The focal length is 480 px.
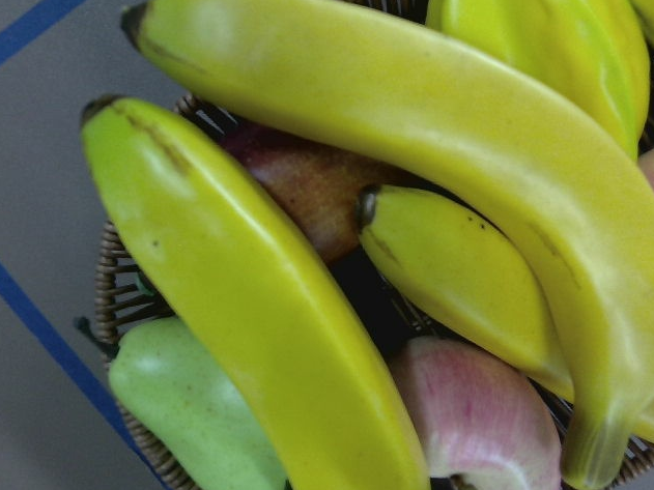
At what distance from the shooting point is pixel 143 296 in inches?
7.77

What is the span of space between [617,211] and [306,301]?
8.6 centimetres

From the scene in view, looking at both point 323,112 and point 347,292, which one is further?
point 347,292

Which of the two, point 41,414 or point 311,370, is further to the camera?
point 41,414

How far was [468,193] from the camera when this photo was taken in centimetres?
13.5

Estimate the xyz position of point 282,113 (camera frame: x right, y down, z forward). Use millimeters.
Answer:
(-12, -35, 126)

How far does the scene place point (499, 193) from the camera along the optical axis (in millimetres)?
131

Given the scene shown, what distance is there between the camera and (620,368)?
0.14m

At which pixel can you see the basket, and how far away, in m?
(122, 274), 0.191 m

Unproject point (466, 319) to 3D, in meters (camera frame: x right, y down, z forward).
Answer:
(0.044, 0.024, 0.152)

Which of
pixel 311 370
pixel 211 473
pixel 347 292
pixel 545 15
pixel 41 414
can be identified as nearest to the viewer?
pixel 311 370

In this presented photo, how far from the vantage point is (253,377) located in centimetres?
12.3

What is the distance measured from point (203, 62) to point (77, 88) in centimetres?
11.8

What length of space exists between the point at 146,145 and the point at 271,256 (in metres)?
0.04

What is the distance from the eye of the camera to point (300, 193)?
15.3cm

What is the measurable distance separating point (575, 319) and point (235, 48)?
121 mm

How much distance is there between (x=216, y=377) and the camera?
159 mm

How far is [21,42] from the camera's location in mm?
203
